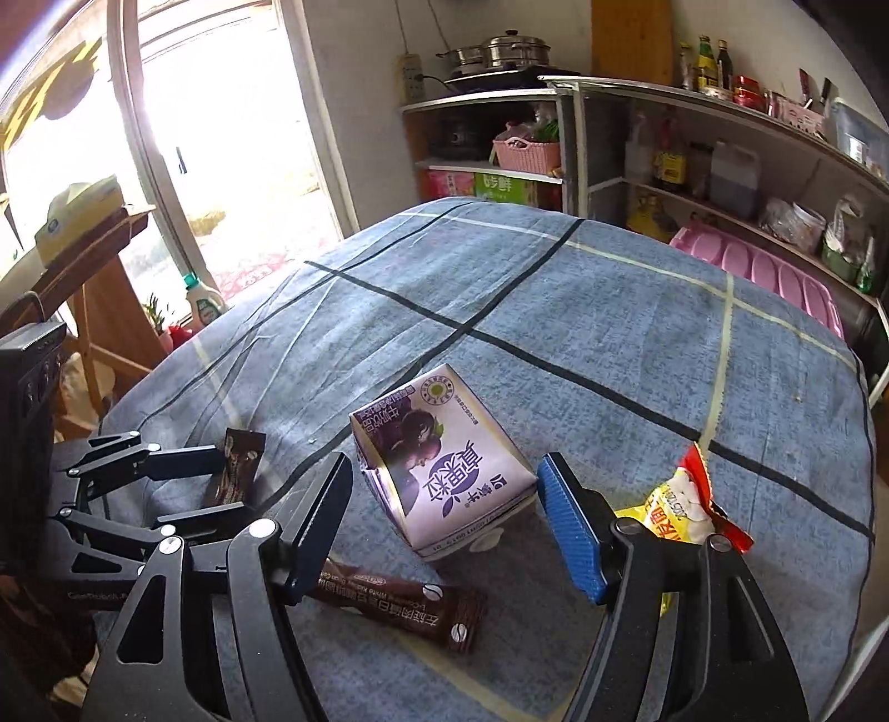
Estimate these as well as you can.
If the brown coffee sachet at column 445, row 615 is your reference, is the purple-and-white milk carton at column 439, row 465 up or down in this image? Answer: Up
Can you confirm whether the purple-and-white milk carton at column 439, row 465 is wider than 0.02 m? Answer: Yes
